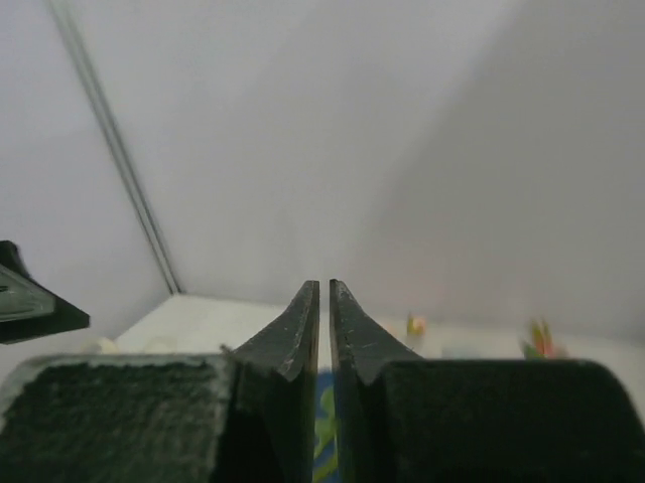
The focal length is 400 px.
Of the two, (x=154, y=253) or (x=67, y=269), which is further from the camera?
(x=154, y=253)

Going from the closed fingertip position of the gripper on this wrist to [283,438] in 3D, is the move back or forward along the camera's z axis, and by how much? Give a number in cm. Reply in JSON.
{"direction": "back", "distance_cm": 9.6}

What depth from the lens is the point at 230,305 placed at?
34.79 inches

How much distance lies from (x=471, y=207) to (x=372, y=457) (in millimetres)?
614

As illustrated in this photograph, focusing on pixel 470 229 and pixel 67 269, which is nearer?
pixel 470 229

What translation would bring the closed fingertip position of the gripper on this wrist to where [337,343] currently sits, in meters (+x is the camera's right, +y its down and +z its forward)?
(0.003, 0.005, -0.063)

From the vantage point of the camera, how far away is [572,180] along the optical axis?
1.726ft

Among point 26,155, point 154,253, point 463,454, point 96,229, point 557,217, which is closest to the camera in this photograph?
point 463,454

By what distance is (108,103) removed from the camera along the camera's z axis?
861mm

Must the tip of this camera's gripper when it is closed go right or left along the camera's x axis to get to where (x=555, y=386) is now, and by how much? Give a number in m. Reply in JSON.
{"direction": "right", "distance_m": 0.020}

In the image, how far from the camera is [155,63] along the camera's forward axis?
2.463 feet

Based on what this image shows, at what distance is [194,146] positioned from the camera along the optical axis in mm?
808

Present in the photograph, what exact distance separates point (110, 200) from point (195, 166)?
246mm

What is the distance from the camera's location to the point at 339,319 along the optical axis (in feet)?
0.332

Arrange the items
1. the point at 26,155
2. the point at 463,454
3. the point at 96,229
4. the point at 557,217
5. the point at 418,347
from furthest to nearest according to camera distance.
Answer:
the point at 96,229
the point at 26,155
the point at 418,347
the point at 557,217
the point at 463,454

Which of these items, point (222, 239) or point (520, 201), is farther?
point (222, 239)

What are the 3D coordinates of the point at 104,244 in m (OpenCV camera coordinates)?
(-0.515, -0.001, 0.905)

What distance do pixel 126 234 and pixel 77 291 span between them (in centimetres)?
17.0

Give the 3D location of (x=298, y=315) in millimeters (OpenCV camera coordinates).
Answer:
(-7, 19, 104)

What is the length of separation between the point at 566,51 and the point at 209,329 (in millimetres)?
754

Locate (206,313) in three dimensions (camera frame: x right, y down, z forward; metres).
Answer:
(-0.269, 0.153, 0.874)

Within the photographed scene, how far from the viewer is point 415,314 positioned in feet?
2.458

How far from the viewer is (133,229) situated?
970 millimetres

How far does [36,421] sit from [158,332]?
897 millimetres

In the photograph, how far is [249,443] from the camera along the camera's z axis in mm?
34

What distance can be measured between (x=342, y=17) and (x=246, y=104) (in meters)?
0.230

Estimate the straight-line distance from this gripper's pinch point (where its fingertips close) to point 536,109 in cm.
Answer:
49.0
